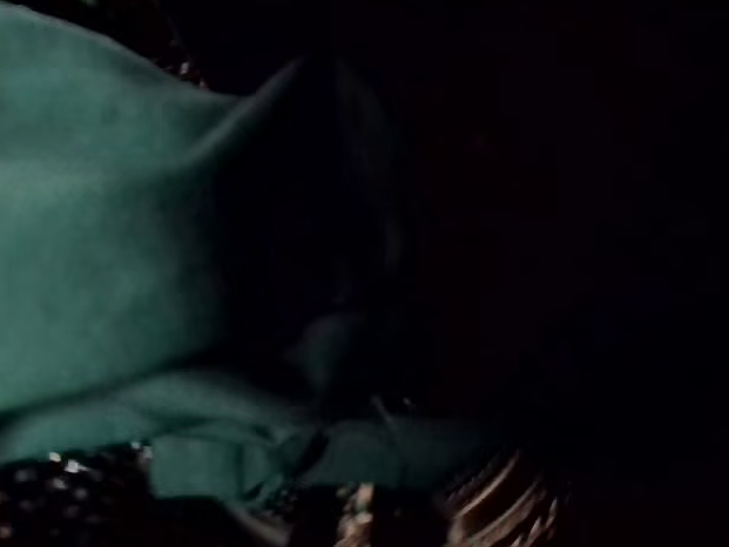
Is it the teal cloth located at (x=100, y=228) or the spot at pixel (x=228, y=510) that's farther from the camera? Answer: The spot at pixel (x=228, y=510).
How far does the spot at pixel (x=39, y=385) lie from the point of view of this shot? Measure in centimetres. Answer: 7.8 centimetres.
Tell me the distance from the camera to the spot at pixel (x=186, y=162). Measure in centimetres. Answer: 8.0 centimetres.
